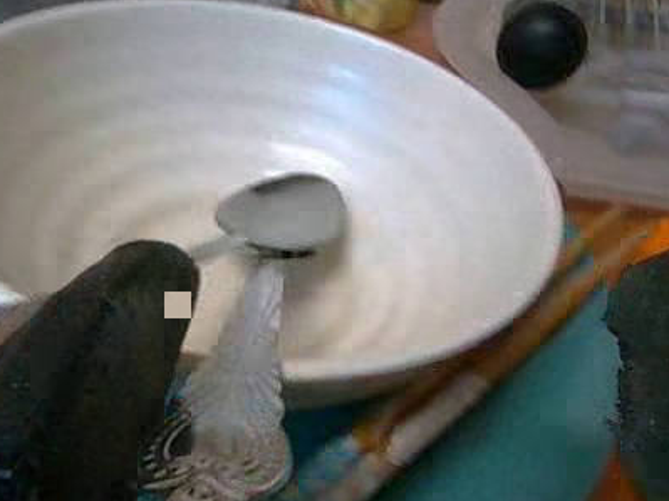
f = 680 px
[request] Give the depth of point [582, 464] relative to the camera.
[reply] 159 mm
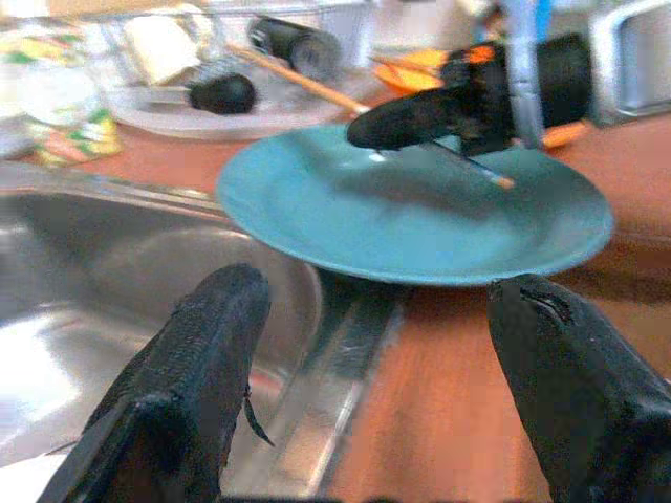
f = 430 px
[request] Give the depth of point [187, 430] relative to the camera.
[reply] 60 mm
